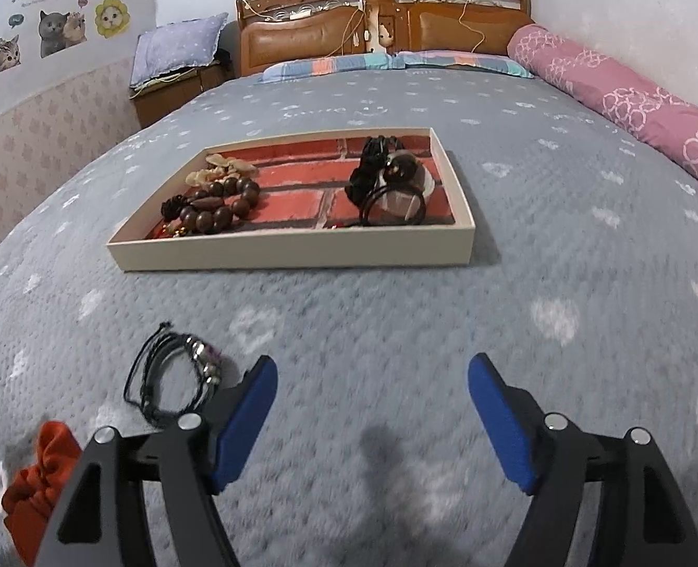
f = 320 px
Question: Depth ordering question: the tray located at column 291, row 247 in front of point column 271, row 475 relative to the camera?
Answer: no

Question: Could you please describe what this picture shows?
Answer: An open gripper is over a grey bed, where a shallow box with a red brick pattern holds beaded and black accessories, and a dark cord bracelet and a reddish-orange fabric item lie outside it.

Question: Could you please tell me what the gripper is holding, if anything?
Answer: Nothing between its jaws.

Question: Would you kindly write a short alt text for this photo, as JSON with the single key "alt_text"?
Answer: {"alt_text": "Open gripper above a grey bed with a shallow box of accessories and a dark cord bracelet beside it"}

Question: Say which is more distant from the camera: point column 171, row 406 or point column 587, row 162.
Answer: When point column 171, row 406 and point column 587, row 162 are compared by camera distance, the farther is point column 587, row 162.

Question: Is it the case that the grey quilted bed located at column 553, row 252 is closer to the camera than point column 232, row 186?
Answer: yes

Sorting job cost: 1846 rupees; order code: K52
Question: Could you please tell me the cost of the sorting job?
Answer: The sorting job costs 1846 rupees.

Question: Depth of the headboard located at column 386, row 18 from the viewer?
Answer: The depth of the headboard located at column 386, row 18 is 52.6 inches.

